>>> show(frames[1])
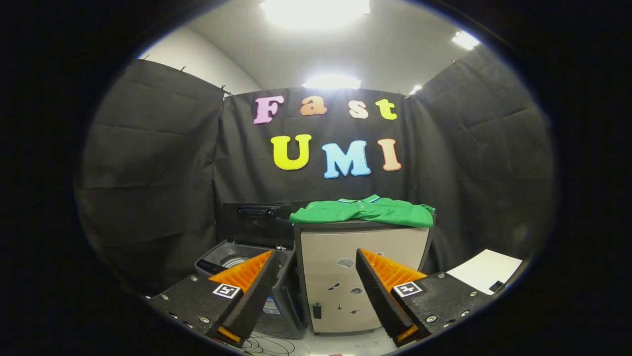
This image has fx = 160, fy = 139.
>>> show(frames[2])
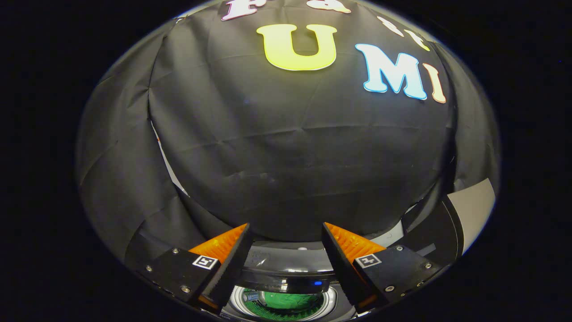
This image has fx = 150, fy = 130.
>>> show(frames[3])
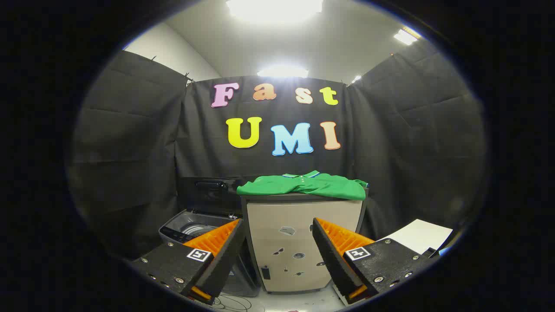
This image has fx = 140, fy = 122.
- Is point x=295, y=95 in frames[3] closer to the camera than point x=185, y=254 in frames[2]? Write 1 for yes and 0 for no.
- 0
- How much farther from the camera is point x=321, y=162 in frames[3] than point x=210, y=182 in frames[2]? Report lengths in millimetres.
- 620 mm
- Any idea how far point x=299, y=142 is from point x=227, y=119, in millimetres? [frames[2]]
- about 304 mm
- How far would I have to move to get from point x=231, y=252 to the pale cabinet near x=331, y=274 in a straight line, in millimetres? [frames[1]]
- about 511 mm
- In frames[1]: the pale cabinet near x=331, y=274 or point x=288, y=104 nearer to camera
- the pale cabinet near x=331, y=274
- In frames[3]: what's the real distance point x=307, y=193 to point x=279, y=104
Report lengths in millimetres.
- about 1129 mm
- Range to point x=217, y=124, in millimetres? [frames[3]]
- about 1153 mm
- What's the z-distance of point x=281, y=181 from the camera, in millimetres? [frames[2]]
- about 658 mm
